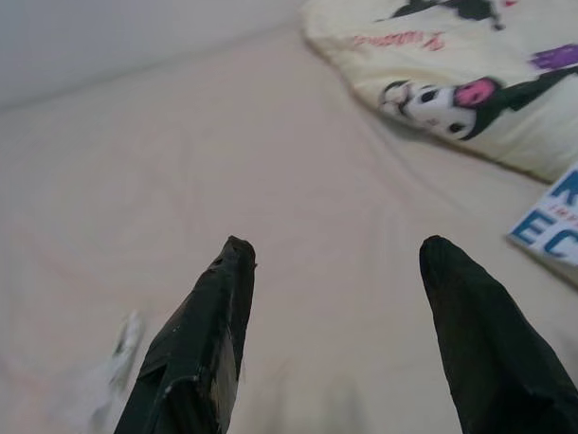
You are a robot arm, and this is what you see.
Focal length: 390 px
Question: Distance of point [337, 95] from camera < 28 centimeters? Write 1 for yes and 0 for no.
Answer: 0

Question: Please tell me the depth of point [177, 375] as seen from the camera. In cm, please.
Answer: Somewhere near 6.2 centimeters.

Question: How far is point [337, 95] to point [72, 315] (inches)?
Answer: Just about 19.8 inches.

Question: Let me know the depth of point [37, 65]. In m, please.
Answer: 0.839 meters.

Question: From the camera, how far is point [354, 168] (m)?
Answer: It's roughly 0.535 meters from the lens.

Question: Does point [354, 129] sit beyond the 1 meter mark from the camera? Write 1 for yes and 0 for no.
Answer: 0

